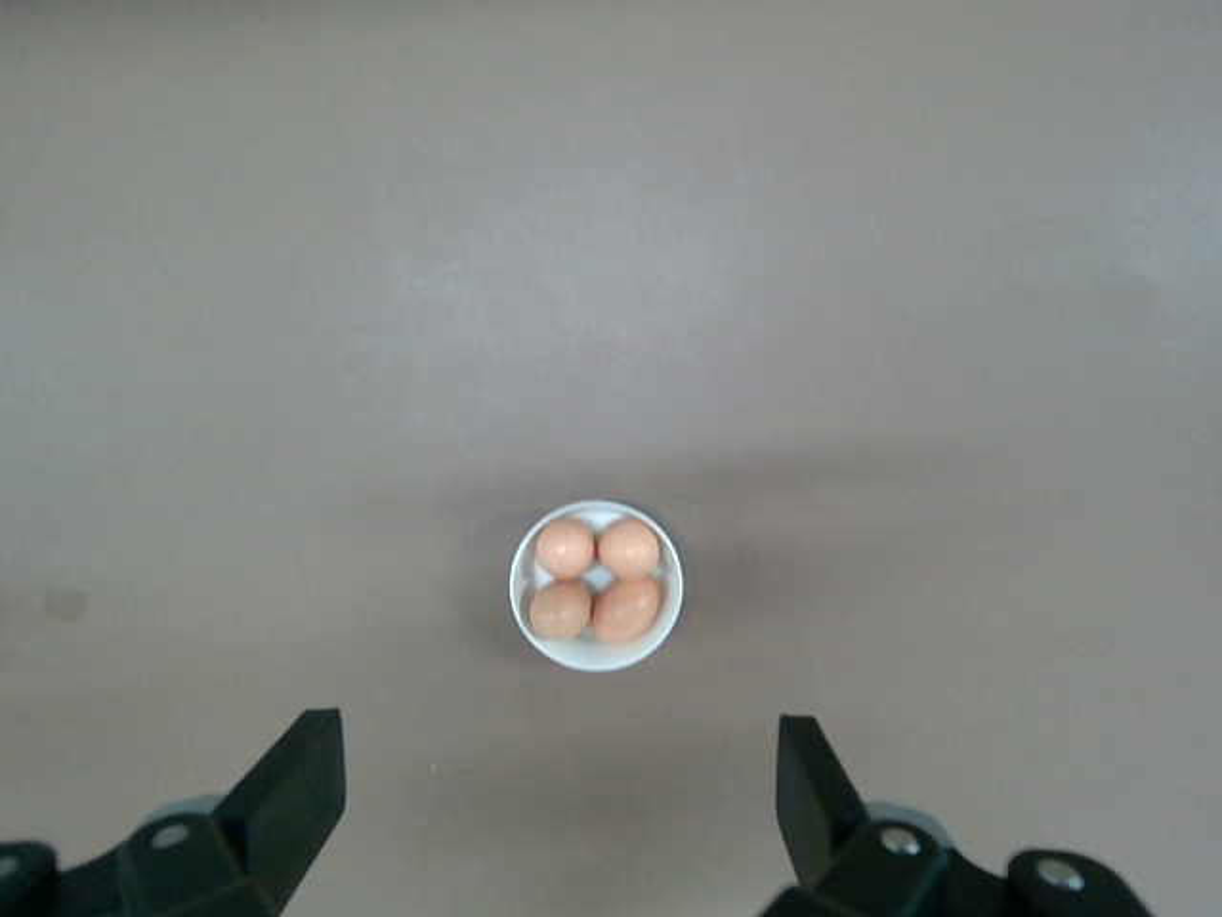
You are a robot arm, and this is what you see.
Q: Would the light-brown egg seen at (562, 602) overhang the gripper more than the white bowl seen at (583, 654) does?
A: no
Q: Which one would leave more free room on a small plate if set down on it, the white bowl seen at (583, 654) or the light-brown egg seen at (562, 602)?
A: the light-brown egg
